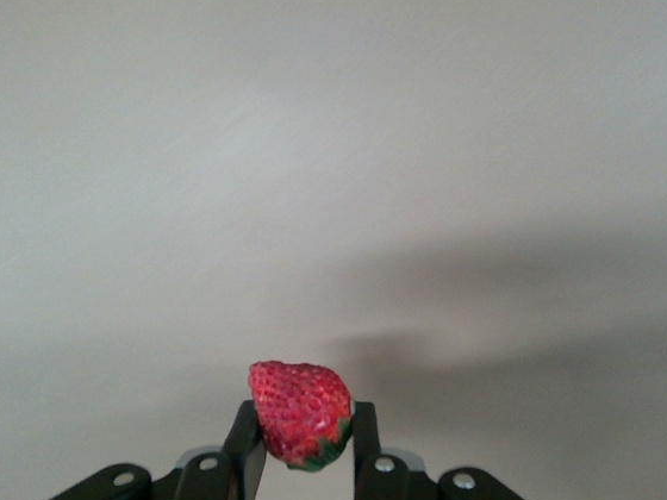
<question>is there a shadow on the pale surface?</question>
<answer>yes, there's a soft dark shadow on it.</answer>
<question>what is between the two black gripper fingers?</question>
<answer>a strawberry</answer>
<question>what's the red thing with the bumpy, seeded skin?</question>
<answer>it's a strawberry.</answer>
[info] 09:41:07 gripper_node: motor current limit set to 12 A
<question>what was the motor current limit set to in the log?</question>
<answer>12 A</answer>
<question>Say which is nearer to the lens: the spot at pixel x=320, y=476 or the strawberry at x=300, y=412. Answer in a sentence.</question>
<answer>The strawberry at x=300, y=412 is the nearer one.</answer>
